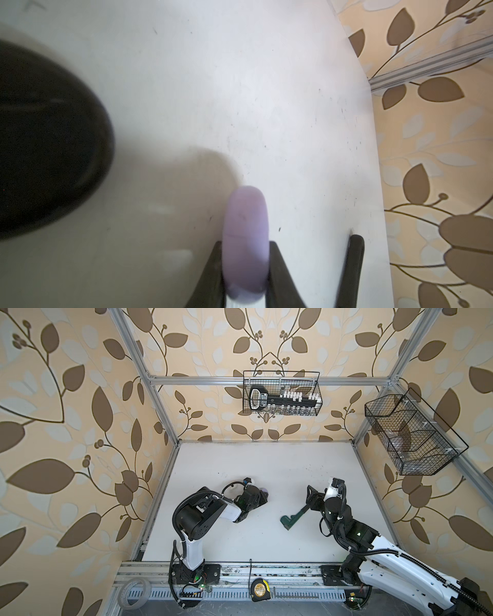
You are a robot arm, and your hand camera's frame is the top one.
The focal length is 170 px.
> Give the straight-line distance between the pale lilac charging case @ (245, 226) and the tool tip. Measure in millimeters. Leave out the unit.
35
